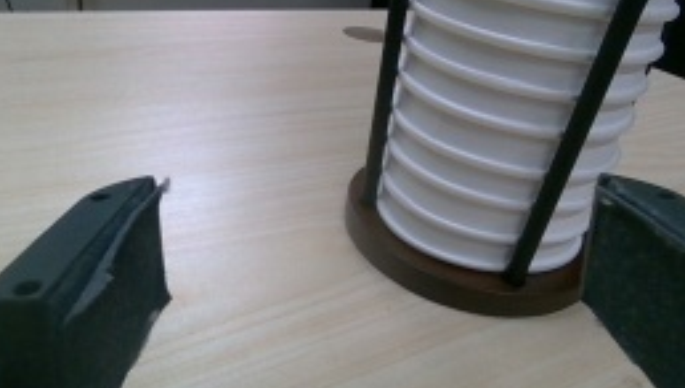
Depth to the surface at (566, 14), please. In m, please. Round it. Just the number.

0.16

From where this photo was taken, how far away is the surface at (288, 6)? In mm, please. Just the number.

1778

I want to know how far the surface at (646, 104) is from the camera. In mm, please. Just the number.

455

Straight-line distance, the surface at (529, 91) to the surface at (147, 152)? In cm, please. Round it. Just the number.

18

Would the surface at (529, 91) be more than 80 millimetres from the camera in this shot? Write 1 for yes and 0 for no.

1

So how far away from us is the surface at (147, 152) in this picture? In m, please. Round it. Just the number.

0.27

